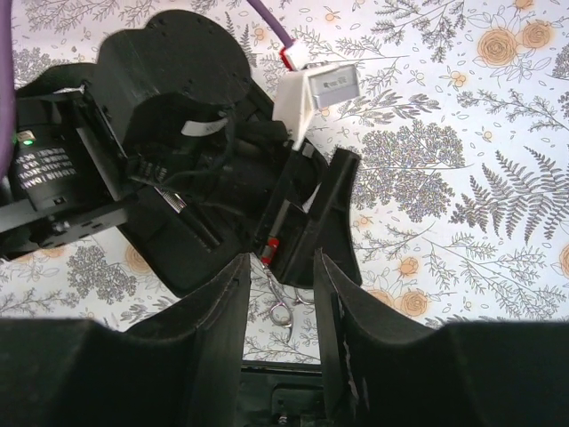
Any idea how far the spot at pixel (450, 296) is from the spot at pixel (148, 147) (centimetres)? Round it.
=> approx. 33 cm
Any idea how far the spot at pixel (333, 314) is from the spot at pixel (365, 43) (centimetres)? Round it.
=> approx. 36 cm
Any idea how far the spot at pixel (414, 255) is from the spot at pixel (183, 19) (centimetres)? Round it.
=> approx. 30 cm
farther from camera: the spot at pixel (450, 296) or the spot at pixel (234, 197)?
=> the spot at pixel (450, 296)
Depth-wise, which is further back, the spot at pixel (183, 19) or the spot at pixel (365, 43)?
=> the spot at pixel (365, 43)
Which one is more distant from the lens: the spot at pixel (148, 147) or the spot at pixel (333, 314)?
=> the spot at pixel (148, 147)
